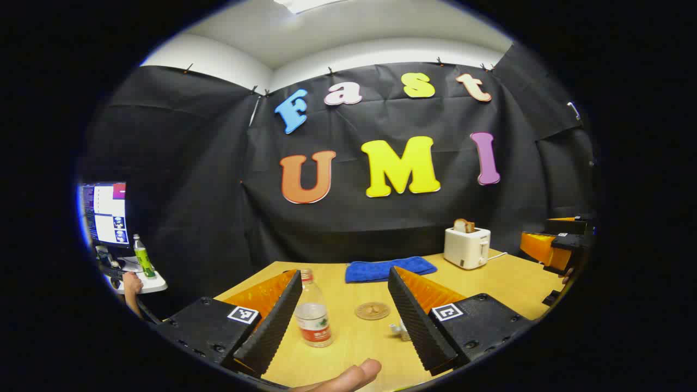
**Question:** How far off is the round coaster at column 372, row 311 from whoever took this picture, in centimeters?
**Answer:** Around 33.4 centimeters

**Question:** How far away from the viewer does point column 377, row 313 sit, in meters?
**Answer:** Around 0.321 meters

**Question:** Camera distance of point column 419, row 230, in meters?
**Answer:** Around 0.683 meters

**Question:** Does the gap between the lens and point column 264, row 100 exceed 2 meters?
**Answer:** No

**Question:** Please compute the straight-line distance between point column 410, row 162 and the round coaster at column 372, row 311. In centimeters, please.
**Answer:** Around 64.9 centimeters

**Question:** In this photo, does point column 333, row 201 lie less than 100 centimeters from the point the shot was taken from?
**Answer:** Yes

